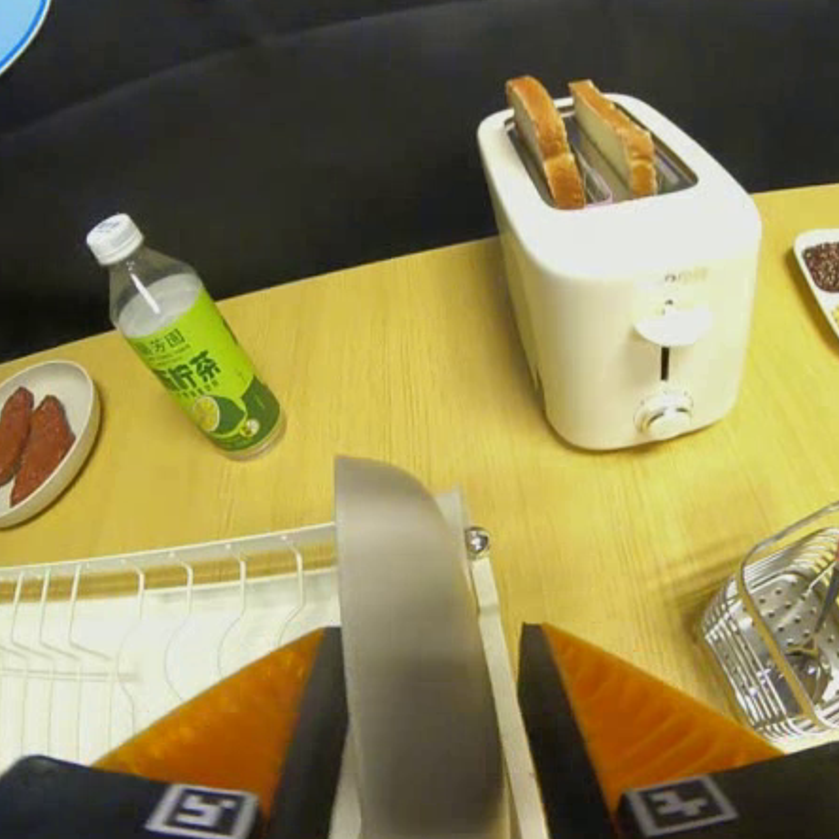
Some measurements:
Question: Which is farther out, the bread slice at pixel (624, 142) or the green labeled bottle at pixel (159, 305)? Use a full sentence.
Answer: Between the bread slice at pixel (624, 142) and the green labeled bottle at pixel (159, 305), the object deeper in the scene is the green labeled bottle.

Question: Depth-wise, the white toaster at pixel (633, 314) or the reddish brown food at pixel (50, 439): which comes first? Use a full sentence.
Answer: Looking at the white toaster at pixel (633, 314) and the reddish brown food at pixel (50, 439), what sits nearer the lens is the white toaster.

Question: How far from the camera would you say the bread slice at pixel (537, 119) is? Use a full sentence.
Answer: The depth at the bread slice at pixel (537, 119) is 28.0 cm.

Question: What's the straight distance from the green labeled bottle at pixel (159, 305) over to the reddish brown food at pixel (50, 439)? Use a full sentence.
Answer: The green labeled bottle at pixel (159, 305) and the reddish brown food at pixel (50, 439) sit about 24.9 cm from each other.

